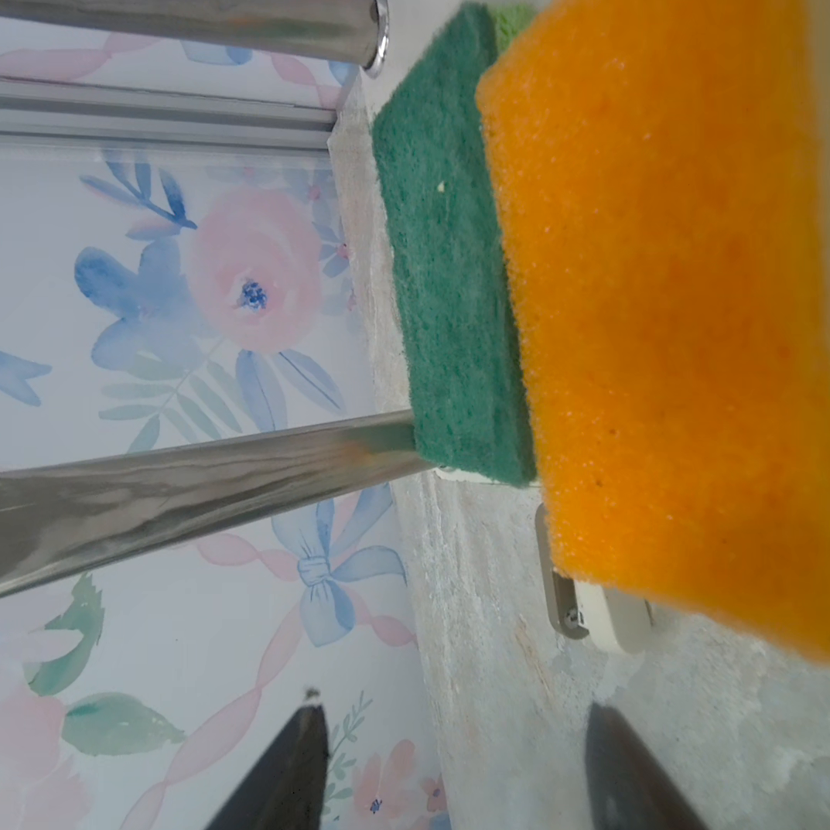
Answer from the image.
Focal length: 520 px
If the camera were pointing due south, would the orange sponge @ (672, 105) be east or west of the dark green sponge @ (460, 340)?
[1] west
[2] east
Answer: 1
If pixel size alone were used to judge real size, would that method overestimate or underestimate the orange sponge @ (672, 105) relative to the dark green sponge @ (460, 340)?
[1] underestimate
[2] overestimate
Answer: 2
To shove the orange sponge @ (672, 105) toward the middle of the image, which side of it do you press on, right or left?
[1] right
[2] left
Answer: 1
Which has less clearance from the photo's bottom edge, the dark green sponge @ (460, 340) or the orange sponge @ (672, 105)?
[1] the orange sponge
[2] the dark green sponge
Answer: 2
